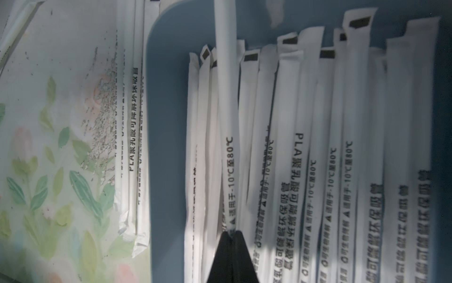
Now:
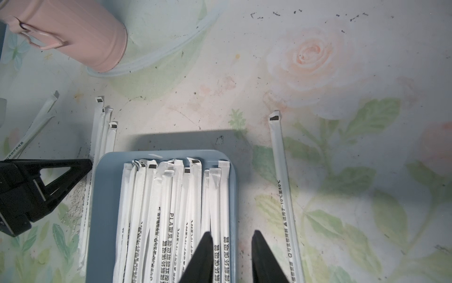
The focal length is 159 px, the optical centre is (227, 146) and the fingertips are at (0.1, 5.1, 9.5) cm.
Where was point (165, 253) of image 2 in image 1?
[288, 203]
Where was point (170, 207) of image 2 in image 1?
[297, 121]
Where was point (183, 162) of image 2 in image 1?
[324, 33]
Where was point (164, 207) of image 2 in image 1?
[282, 122]
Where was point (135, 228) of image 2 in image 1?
[221, 164]
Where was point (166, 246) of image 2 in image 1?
[289, 192]
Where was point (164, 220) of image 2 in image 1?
[282, 147]
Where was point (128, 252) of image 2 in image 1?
[209, 204]
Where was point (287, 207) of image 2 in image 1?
out of view
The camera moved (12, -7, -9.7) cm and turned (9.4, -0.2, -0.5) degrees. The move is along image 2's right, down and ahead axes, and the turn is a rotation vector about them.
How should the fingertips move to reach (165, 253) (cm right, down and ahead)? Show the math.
Same point in image 1: (288, 203)
Lens distortion: small
Without the rotation = (288, 203) rotated by (-9.4, 0.2, 0.5) degrees = (293, 235)
Disparity in x = 293 - 165 = 128 px
Pixels from centre = 293 - 227 = 66 px
Depth = (focal length * move right - pixels from centre * move ahead) / disparity = (159 * 12 - 66 * (-9.7)) / 128 = (1908 - (-640.2)) / 128 = 2548.2 / 128 = 19.9 cm
Right of the camera ~ -7.8 cm
Down from the camera ~ 12.4 cm
From the fingertips = (right, down, depth) - fingertips = (-7.8, 12.4, 19.9) - (0.1, 5.1, 9.5) = (-7.9, 7.3, 10.4) cm
Between the fingers? no
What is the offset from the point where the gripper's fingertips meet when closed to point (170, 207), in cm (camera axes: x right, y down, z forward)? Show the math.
Same point in image 1: (297, 121)
Lens distortion: small
Without the rotation = (297, 121) rotated by (-9.4, 0.2, 0.5) degrees = (297, 148)
Disparity in x = 297 - 170 = 127 px
Pixels from centre = 297 - 227 = 70 px
Depth = (focal length * move right - pixels from centre * move ahead) / disparity = (159 * 12 - 70 * (-9.7)) / 127 = (1908 - (-679)) / 127 = 2587 / 127 = 20.4 cm
Right of the camera ~ -7.3 cm
Down from the camera ~ 7.3 cm
From the fingertips = (right, down, depth) - fingertips = (-7.3, 7.3, 20.4) - (0.1, 5.1, 9.5) = (-7.4, 2.2, 10.9) cm
Between the fingers? no
